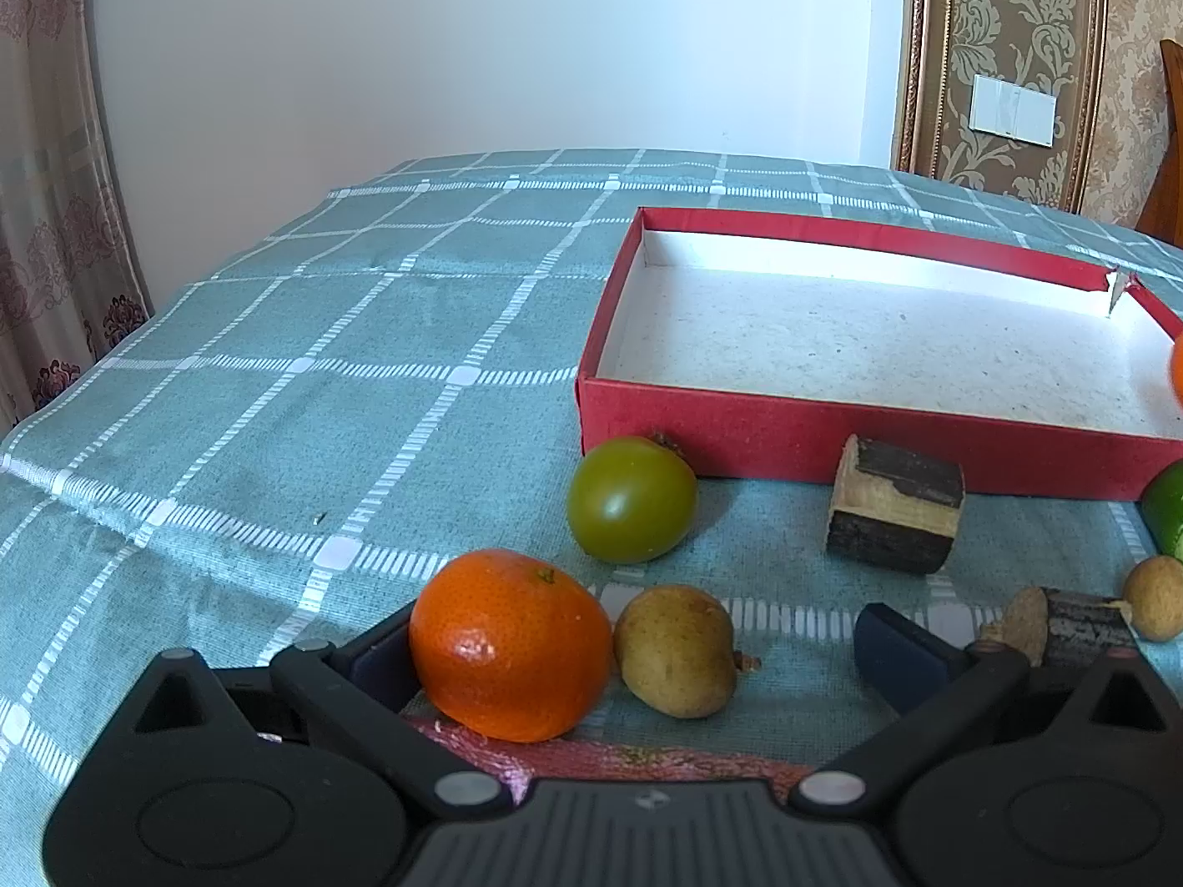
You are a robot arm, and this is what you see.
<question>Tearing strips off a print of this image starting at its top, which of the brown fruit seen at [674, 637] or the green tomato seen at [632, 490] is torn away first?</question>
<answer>The green tomato.</answer>
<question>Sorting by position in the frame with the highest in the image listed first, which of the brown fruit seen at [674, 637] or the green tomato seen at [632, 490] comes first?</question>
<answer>The green tomato.</answer>
